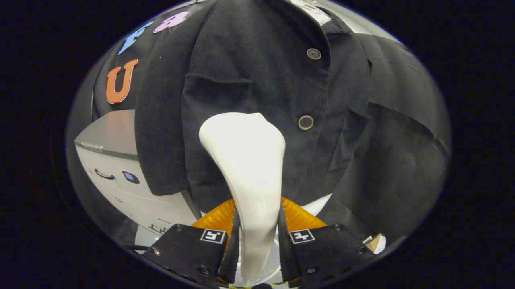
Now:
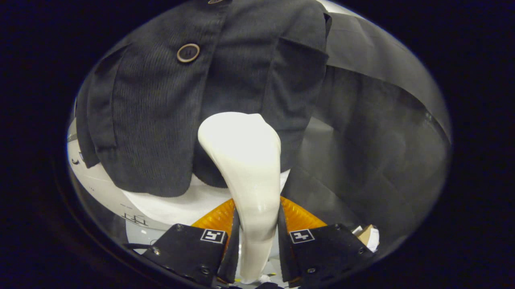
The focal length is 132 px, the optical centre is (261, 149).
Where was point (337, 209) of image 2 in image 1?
[351, 224]
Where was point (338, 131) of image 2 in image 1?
[358, 157]
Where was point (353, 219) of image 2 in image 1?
[365, 231]
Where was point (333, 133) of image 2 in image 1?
[354, 159]
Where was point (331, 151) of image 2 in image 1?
[351, 174]
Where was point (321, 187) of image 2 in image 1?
[339, 205]
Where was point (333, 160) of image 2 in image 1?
[352, 181]
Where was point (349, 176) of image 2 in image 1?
[365, 195]
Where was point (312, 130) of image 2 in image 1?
hidden
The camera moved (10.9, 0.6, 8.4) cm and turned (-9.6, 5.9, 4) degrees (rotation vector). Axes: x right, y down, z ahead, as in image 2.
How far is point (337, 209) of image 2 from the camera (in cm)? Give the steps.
In image 1: (351, 224)
Lens distortion: too large to triangulate
Depth ≈ 70.6 cm
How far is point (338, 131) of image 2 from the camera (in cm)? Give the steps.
In image 1: (358, 157)
Lens distortion: too large to triangulate
Depth ≈ 62.5 cm
